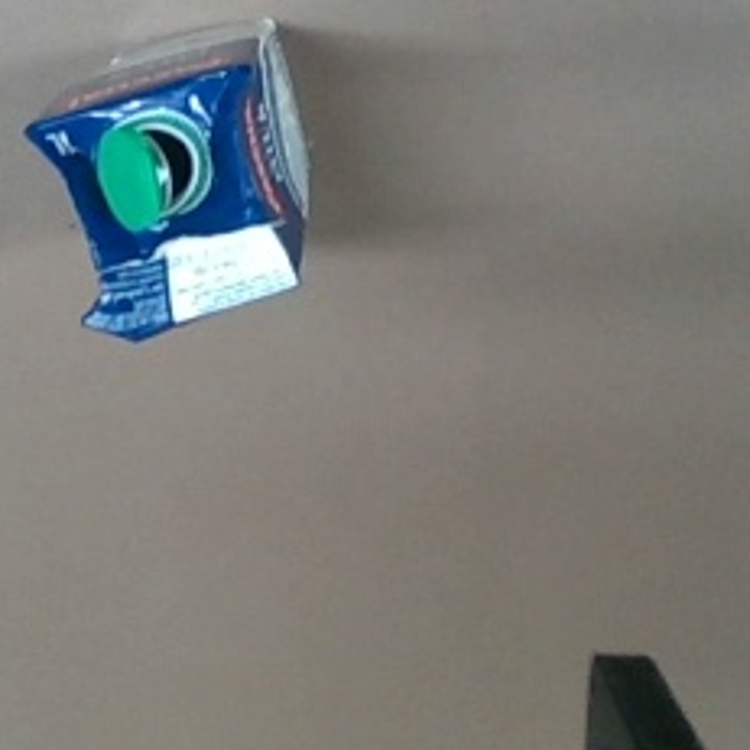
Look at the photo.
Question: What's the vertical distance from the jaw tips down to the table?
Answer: ~41.9 cm

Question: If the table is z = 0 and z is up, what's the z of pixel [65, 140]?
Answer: ~18.5 cm

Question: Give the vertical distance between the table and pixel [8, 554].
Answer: ~0.0 cm

